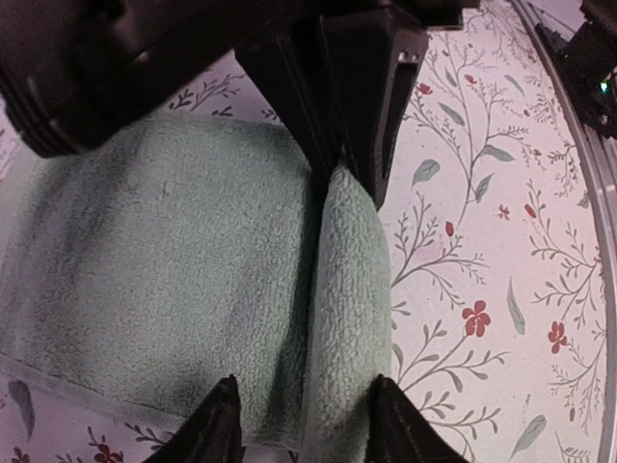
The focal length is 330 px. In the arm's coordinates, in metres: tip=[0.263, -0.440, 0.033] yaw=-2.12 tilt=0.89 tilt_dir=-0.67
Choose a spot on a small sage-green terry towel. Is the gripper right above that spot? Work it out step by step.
Small sage-green terry towel: pixel (178, 258)
Where the gripper would land: (306, 393)
Gap right in the picture ≈ -0.048 m
Gap up in the picture ≈ 0.047 m
Picture right, in the arm's axes = (cos(yaw), sin(yaw)) = (cos(-2.12), sin(-2.12)) = (-0.522, -0.853)
Picture up, in the arm's axes = (-sin(yaw), cos(yaw)) = (0.853, -0.522)
Move = gap right × picture right + gap up × picture up = -0.048 × (-0.522, -0.853) + 0.047 × (0.853, -0.522) = (0.065, 0.016) m
Goal = tip + move = (0.263, -0.440) + (0.065, 0.016) = (0.328, -0.424) m
Distance to move = √(0.065² + 0.016²) = 0.067 m
Lined up (within 0.02 m)? 0.067 ≥ 0.02, so no
